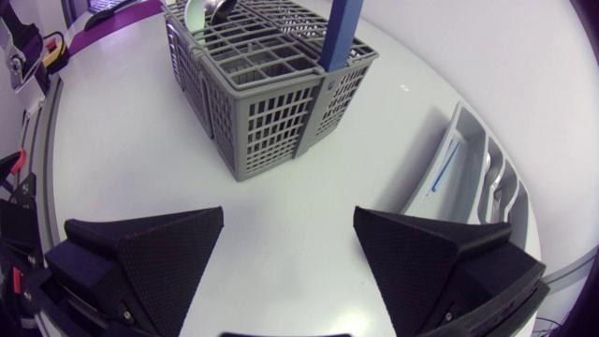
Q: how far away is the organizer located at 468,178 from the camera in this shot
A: 248 mm.
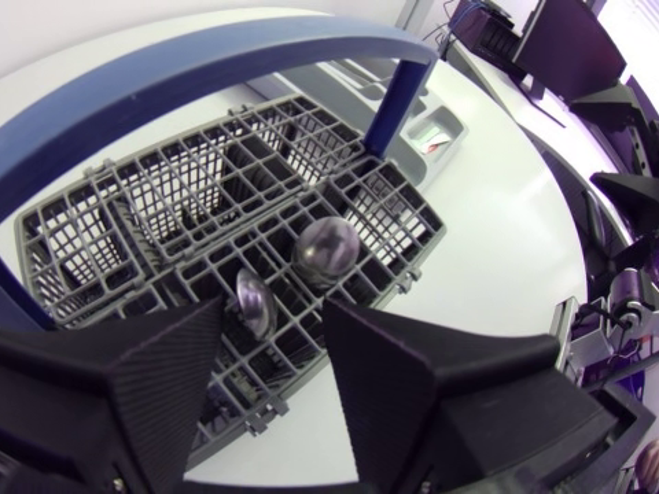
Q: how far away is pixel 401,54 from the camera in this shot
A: 99 mm.
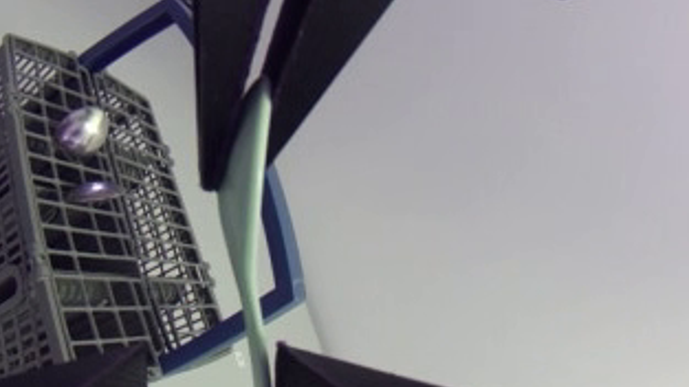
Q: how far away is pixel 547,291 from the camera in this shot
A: 709 mm.
